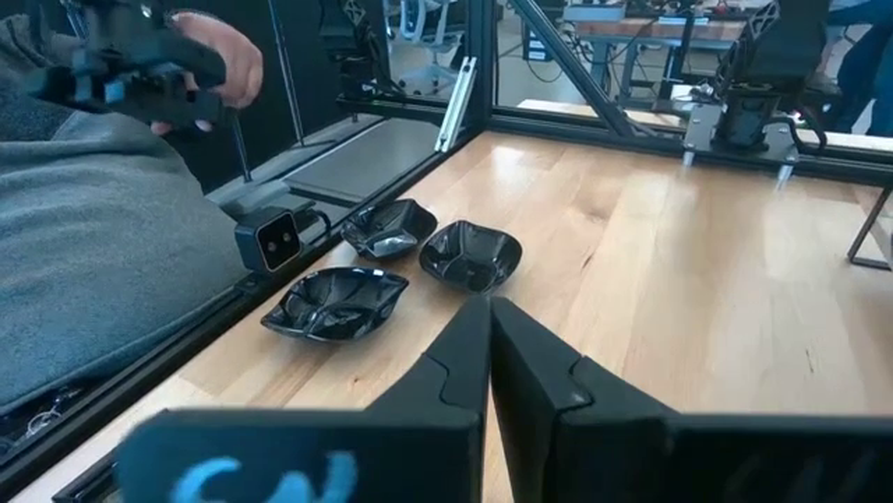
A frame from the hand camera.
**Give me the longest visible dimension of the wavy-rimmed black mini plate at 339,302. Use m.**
I'd put the wavy-rimmed black mini plate at 339,302 at 0.088 metres.

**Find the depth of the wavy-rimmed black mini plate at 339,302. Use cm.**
34.7 centimetres from the camera.

